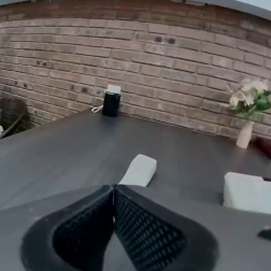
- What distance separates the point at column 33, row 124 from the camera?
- 106.3 centimetres
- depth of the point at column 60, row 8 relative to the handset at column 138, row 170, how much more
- 43.9 centimetres
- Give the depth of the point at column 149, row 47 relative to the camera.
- 78.9 centimetres
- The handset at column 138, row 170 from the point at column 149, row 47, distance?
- 70.8 centimetres
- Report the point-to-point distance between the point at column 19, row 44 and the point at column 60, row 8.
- 43.8 centimetres
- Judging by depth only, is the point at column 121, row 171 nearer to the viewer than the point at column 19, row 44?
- Yep
